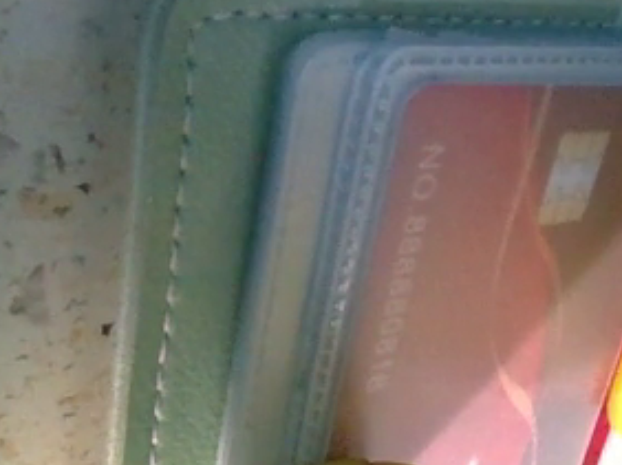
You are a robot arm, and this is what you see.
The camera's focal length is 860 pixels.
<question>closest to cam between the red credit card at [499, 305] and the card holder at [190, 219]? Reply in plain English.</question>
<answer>I'd say the card holder.</answer>
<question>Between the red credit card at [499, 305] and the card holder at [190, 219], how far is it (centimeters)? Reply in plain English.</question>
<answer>They're about 3.9 centimeters apart.</answer>
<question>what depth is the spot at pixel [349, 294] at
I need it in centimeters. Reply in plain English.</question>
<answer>It's 8.3 centimeters away.</answer>
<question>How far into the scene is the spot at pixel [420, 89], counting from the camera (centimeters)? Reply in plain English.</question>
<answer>7.7 centimeters.</answer>
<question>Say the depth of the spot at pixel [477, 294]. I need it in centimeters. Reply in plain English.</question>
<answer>Its depth is about 9.3 centimeters.</answer>
